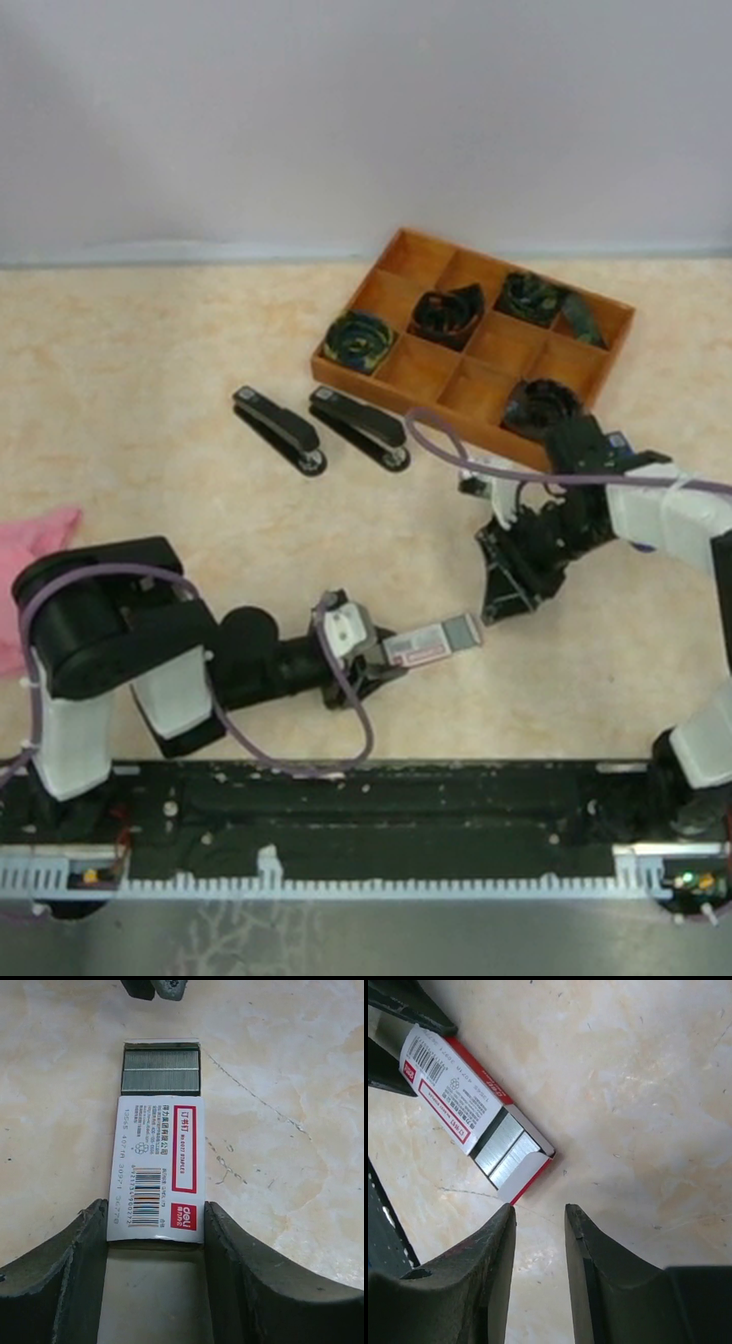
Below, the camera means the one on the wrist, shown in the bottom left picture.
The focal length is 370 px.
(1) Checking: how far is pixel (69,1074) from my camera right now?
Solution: Depth: 16.8 centimeters.
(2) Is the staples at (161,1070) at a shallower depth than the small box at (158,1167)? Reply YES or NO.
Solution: NO
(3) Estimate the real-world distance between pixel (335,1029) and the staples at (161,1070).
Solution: It comes to 9.5 centimeters.
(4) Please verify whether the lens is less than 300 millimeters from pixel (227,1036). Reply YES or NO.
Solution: YES
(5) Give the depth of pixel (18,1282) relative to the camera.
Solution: Its depth is about 6.8 centimeters.
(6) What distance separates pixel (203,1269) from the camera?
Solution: Around 13.6 centimeters.
